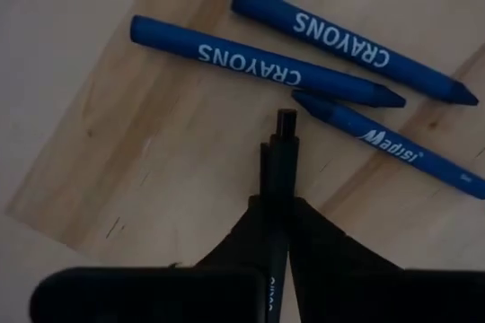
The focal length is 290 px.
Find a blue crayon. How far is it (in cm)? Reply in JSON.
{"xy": [195, 45], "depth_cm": 7.9}
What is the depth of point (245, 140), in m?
0.098
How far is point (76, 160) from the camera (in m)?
0.097
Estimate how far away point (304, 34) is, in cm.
8.1
